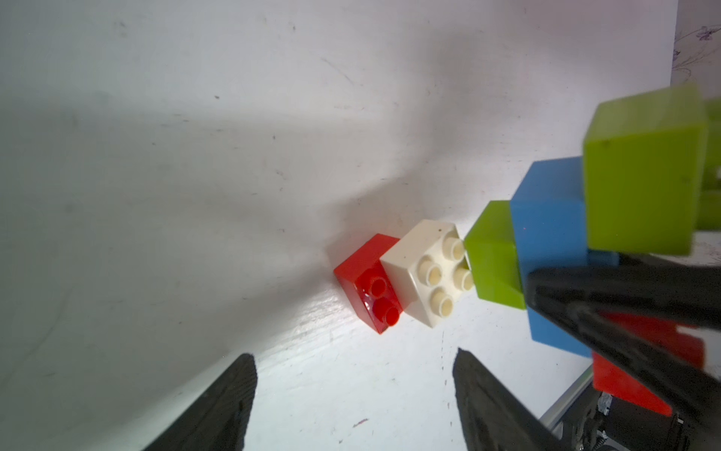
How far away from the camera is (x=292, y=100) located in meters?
0.10

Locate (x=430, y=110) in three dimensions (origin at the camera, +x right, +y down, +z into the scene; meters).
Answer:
(0.041, -0.059, 0.142)

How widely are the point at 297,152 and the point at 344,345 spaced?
0.09m

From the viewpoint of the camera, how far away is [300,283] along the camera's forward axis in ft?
0.38

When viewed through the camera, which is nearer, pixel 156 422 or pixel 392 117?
pixel 156 422

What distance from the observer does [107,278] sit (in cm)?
8.2

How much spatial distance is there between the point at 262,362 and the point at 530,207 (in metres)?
0.12

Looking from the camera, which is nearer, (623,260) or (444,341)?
(623,260)

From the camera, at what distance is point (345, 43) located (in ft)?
0.37

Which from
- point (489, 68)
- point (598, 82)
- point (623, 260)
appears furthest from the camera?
point (598, 82)

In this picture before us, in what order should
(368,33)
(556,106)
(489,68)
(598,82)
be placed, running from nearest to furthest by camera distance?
(368,33) < (489,68) < (556,106) < (598,82)

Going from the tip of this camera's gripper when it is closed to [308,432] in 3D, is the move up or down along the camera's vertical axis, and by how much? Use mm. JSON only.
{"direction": "down", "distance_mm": 47}

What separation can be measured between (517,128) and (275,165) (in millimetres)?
178

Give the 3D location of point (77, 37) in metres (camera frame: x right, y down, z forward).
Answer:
(-0.082, -0.051, 0.073)

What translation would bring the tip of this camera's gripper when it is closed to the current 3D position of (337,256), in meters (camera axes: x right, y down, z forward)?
(-0.010, -0.035, 0.027)

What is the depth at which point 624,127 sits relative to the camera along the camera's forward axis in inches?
2.63

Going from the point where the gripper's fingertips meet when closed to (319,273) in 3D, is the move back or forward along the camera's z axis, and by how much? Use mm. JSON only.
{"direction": "forward", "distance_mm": 24}

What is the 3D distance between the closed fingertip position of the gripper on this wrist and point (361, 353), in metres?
0.04

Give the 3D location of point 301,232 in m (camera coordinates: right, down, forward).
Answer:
(-0.025, 0.004, 0.113)

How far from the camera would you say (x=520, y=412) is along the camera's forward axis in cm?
6.5

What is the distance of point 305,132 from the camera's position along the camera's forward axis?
0.11 m

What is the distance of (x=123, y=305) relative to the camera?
0.09 meters

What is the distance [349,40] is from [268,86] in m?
0.04

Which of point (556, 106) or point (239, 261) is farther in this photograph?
point (556, 106)

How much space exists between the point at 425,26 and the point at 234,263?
146 millimetres

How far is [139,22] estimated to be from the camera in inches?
3.13

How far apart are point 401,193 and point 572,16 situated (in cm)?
22.3
